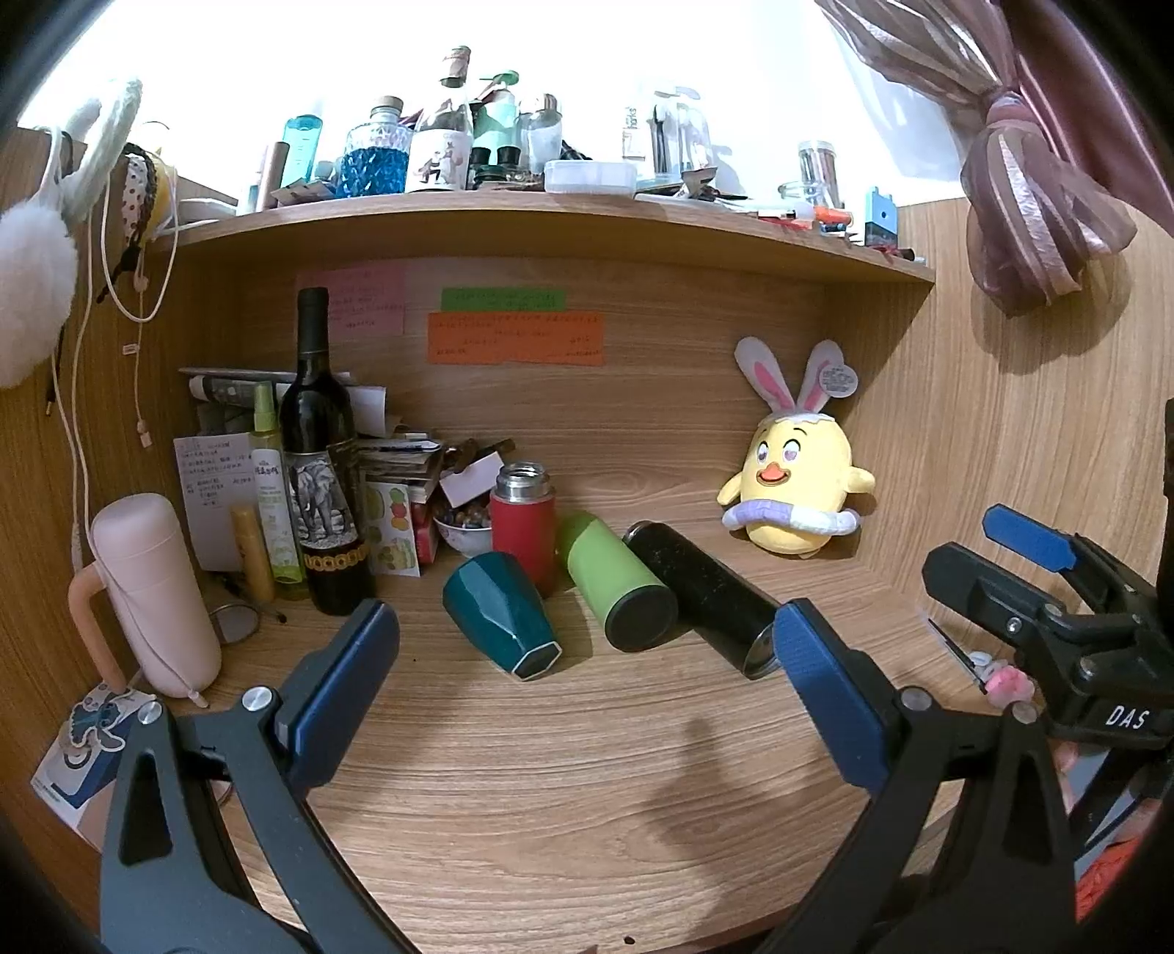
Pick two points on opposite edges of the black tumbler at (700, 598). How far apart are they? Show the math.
Physical size ~ 6.1 cm
Endpoints: (682, 620), (729, 568)
Apparent size = sqrt((729 - 682)**2 + (620 - 568)**2) = 70 px
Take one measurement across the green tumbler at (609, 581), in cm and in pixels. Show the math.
Physical size ~ 5.8 cm
Endpoints: (587, 603), (635, 556)
Apparent size = sqrt((635 - 587)**2 + (603 - 556)**2) = 67 px
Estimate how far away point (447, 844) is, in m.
0.179
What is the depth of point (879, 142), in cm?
40.5
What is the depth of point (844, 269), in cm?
38.9
